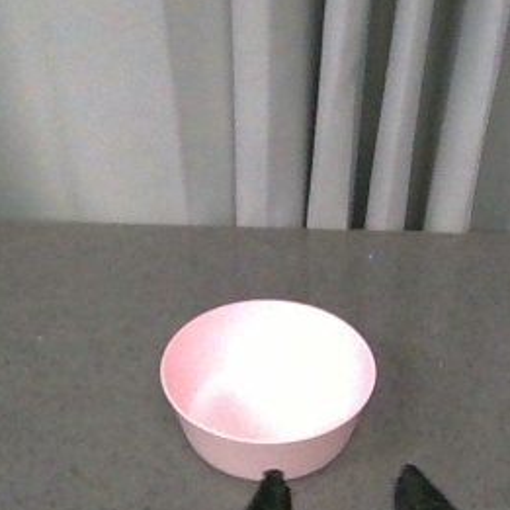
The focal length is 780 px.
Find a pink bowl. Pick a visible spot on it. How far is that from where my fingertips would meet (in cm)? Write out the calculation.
Where the fingertips would meet: at (337, 488), depth: about 10.0 cm
Pink bowl: at (268, 382), depth: about 48.4 cm
Ahead = object depth - fingertip depth = 48.4 - 10.0 = 38.4 cm
Right of the fingertips: about -1.2 cm
Down from the fingertips: about 2.0 cm
Total distance = sqrt(ahead^2 + right^2 + down^2) = sqrt(38.4^2 + (-1.2)^2 + 2.0^2) = 38.5 cm
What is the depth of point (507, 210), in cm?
65.4
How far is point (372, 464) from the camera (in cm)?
43.9
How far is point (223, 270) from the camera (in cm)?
60.1
